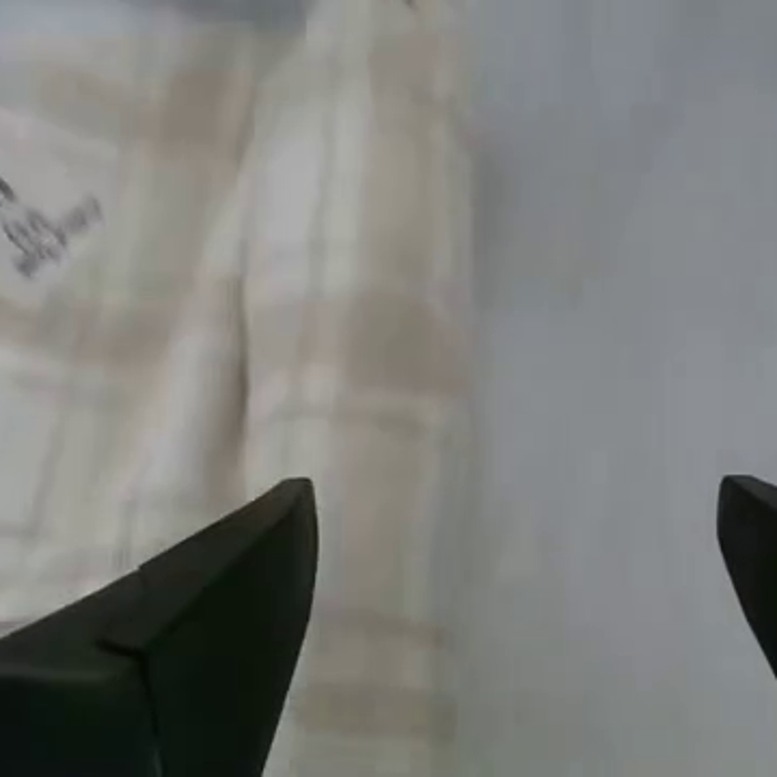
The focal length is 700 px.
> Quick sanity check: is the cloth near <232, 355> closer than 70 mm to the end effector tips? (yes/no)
no
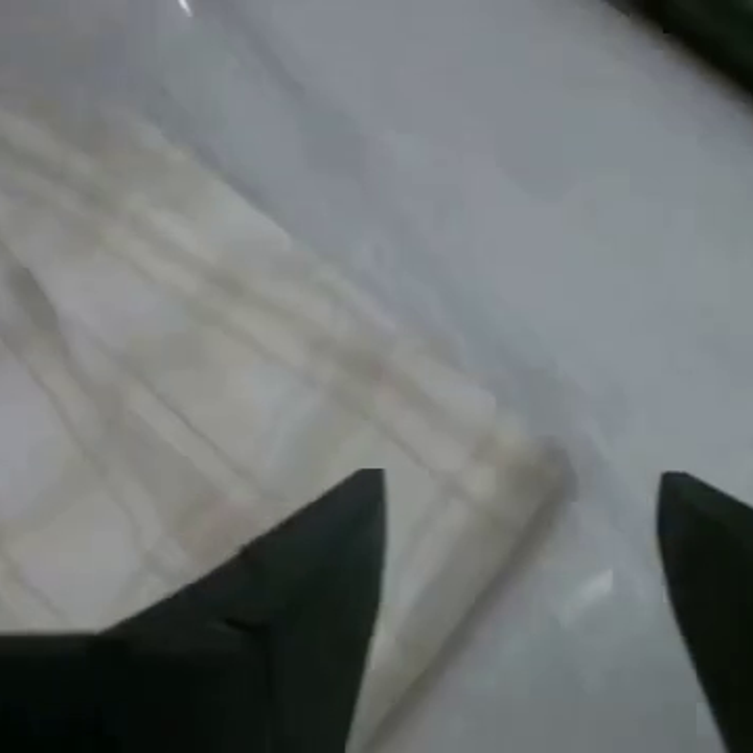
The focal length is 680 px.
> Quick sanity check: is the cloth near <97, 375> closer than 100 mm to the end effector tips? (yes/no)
no
